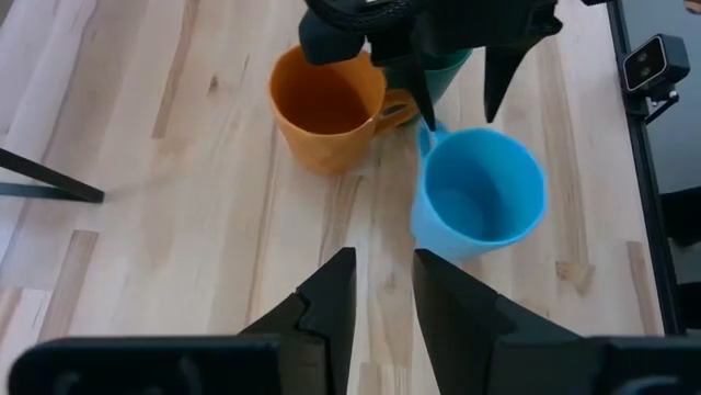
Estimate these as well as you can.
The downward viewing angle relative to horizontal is 72 deg.
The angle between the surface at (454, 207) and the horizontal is 7 deg.
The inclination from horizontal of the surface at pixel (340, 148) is 86 deg.
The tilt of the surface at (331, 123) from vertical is 73 deg.
